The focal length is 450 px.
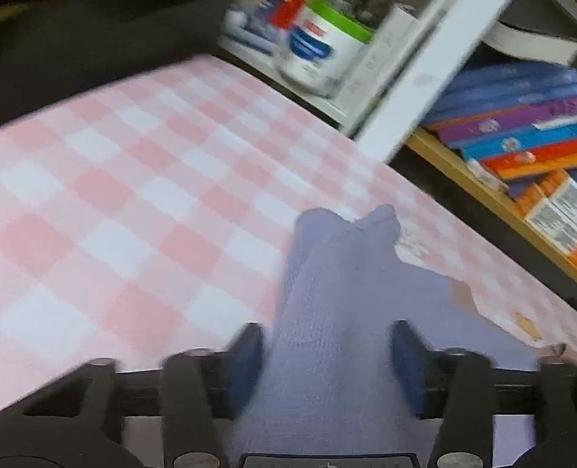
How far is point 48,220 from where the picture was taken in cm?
16.6

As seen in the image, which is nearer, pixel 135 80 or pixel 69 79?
pixel 69 79

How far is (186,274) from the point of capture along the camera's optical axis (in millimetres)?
191

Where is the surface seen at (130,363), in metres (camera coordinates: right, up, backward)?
(-0.054, -0.044, -0.143)

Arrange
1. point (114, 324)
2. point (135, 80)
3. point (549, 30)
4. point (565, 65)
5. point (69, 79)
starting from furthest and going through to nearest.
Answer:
point (549, 30) > point (565, 65) > point (135, 80) > point (69, 79) > point (114, 324)

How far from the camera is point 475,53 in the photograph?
482 mm

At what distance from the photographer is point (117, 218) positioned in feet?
0.62

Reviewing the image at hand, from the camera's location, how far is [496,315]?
1.119 ft

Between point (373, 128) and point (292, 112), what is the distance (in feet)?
0.29

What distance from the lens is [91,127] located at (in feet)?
0.75

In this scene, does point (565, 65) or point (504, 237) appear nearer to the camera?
point (565, 65)

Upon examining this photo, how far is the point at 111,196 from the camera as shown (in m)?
0.20

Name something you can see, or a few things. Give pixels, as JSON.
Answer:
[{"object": "lavender cloth", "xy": [330, 350]}]

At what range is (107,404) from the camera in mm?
78

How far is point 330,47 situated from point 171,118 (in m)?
0.27

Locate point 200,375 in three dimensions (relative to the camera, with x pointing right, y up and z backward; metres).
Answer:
(-0.018, -0.029, -0.089)

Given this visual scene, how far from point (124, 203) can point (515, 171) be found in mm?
487

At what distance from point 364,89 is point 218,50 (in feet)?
0.59
